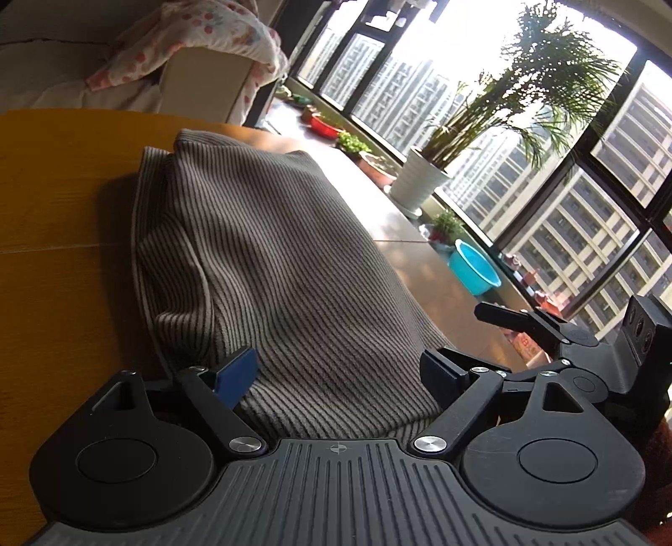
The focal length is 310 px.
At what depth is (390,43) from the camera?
2370 millimetres

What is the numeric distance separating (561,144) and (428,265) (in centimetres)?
191.7

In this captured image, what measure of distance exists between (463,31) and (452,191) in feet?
4.612

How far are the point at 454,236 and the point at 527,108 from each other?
1.027m

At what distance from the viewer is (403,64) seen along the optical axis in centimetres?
235.4

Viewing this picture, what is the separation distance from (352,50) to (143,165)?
3.520 meters

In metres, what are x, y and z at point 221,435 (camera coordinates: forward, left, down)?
(0.062, 0.026, 0.036)

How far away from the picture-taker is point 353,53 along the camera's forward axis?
2767 millimetres

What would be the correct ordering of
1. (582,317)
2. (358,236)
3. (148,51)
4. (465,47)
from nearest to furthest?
(358,236) < (148,51) < (582,317) < (465,47)

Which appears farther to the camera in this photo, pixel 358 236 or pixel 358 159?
pixel 358 159

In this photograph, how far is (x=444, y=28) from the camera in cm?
191.2

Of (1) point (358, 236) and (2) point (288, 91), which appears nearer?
(1) point (358, 236)

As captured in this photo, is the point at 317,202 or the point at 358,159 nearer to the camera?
the point at 317,202

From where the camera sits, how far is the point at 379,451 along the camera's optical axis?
0.182 ft

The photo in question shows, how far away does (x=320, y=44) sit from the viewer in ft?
10.198

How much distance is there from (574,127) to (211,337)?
2276mm

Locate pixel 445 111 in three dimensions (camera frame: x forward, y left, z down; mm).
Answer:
(2163, -873, -1336)

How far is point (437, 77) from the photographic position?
214.4 cm

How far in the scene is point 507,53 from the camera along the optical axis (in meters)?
1.494

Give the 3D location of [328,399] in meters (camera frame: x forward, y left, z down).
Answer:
(0.153, 0.004, 0.062)

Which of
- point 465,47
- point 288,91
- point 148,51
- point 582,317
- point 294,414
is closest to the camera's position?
point 294,414

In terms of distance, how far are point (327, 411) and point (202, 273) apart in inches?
3.88

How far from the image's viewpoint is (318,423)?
140 mm
